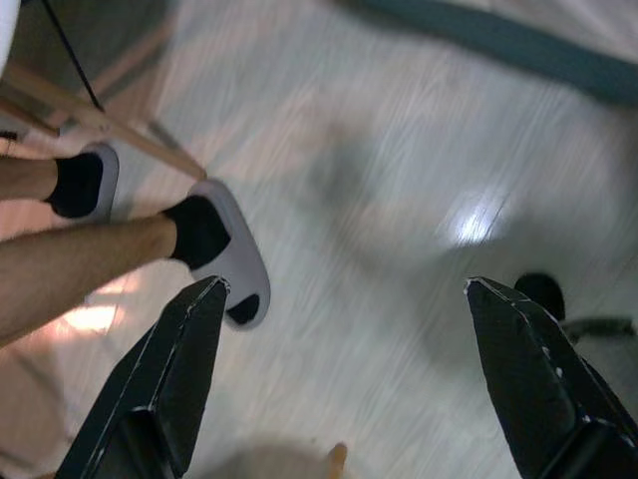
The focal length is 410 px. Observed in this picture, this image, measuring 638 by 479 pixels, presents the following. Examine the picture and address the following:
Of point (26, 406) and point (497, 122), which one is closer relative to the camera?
point (497, 122)

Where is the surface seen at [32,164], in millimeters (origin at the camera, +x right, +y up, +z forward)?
(-477, 122, 664)

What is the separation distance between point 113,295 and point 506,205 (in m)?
0.718

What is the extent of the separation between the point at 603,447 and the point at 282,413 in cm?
70.7

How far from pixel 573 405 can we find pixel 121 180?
0.816 m

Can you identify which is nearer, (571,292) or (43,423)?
(571,292)

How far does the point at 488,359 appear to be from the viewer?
10.0 cm

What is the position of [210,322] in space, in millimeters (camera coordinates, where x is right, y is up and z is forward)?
(-27, -21, 100)

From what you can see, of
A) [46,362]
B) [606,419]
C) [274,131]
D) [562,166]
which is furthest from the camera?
[46,362]

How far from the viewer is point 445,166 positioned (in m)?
0.605

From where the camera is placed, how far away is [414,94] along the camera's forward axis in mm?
614

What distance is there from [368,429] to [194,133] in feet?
1.904

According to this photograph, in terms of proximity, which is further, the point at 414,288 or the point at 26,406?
the point at 26,406

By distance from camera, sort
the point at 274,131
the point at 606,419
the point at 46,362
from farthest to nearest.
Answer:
the point at 46,362, the point at 274,131, the point at 606,419

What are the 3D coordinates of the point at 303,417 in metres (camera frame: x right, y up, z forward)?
(-0.032, -0.310, 0.698)

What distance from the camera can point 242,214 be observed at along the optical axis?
0.685 meters

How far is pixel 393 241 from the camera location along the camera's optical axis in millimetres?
632

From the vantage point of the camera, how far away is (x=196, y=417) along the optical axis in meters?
0.085

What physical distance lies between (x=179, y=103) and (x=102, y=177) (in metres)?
0.196

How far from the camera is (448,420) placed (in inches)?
24.95

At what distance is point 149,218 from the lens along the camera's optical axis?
573mm

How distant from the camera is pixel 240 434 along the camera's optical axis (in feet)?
2.409

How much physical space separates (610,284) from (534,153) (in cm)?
21.3
